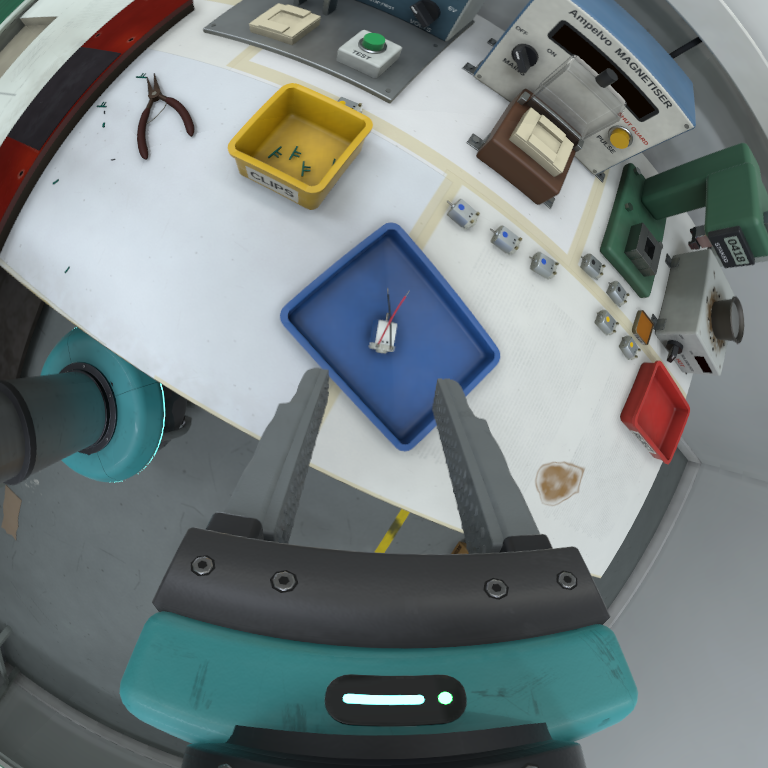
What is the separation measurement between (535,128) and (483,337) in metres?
0.225

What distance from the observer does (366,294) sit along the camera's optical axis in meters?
0.288

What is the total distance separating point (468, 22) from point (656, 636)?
8.184 feet

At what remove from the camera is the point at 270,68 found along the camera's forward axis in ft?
0.800

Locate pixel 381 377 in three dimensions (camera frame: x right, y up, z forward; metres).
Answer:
(-0.002, 0.006, 0.298)

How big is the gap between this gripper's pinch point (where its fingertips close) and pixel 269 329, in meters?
0.150

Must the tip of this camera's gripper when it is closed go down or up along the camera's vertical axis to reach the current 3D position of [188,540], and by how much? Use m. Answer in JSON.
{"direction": "down", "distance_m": 0.027}

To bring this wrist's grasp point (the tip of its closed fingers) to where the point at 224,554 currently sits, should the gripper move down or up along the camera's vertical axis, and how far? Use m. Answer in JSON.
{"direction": "down", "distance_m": 0.028}

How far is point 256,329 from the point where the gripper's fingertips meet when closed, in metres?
0.156

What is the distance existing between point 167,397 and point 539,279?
79.4cm

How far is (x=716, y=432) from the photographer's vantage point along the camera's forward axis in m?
1.057

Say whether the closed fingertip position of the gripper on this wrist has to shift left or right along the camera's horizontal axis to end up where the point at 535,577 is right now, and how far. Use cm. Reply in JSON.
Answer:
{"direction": "right", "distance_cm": 3.0}

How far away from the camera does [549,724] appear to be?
28 mm

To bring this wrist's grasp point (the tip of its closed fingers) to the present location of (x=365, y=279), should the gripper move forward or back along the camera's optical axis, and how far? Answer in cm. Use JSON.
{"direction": "forward", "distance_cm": 11.8}

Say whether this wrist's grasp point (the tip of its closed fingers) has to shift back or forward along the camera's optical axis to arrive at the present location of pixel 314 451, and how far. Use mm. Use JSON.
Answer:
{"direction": "forward", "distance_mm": 125}

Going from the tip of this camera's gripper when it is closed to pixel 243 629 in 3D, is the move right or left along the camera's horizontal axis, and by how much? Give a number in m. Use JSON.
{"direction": "left", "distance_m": 0.020}

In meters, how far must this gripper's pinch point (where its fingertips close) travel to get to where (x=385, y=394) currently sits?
0.132

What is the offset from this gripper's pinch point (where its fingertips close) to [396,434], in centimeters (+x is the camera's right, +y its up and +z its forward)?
(1.2, -4.2, 13.6)

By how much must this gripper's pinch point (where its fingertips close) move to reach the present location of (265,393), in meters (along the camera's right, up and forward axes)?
(-0.098, -0.005, 0.112)

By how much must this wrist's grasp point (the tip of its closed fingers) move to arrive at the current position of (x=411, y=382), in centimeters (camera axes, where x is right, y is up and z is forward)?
(2.5, 0.4, 13.6)
